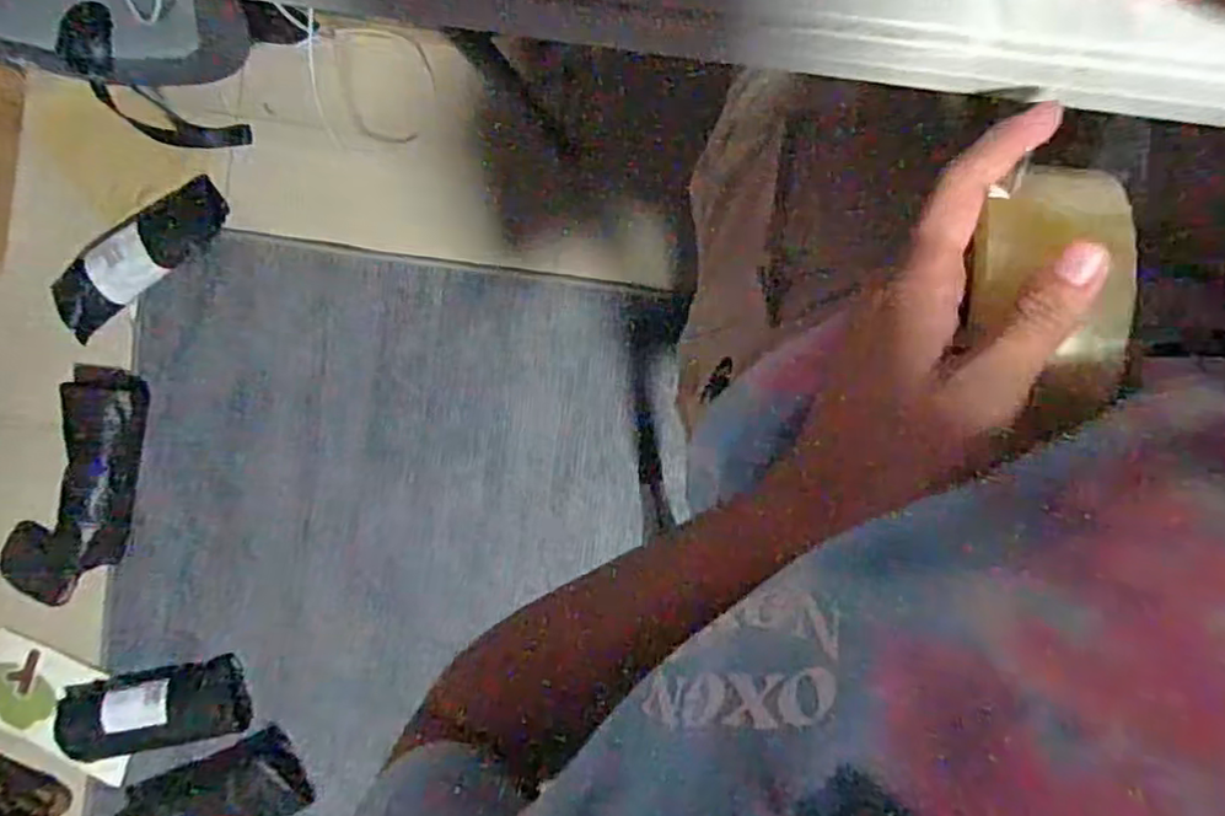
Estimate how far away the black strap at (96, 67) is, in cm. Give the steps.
Opposite edges: (68, 9), (236, 148)
Real span ~ 29.5 cm
Apparent span = sqrt((236 - 68)**2 + (148 - 9)**2) = 218 px
Focal length ~ 770 px
Distance = focal length * real span / apparent span = 770 * 29.5 / 218 = 104.2 cm
